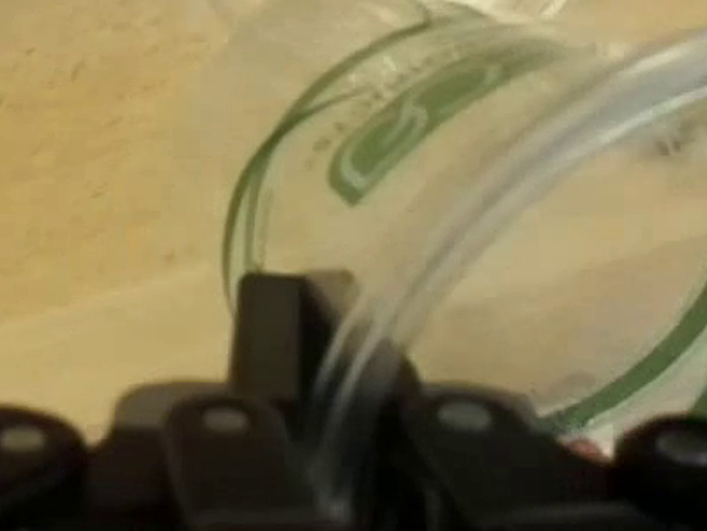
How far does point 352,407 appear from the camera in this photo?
5.61 inches

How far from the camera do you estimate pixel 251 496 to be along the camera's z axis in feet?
0.37

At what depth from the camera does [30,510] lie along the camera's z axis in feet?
0.36

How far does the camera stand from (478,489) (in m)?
0.12

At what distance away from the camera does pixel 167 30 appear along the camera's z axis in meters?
0.38

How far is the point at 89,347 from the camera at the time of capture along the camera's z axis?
39.8 centimetres

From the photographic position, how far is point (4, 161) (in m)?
0.37

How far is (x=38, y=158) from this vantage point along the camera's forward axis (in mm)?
373
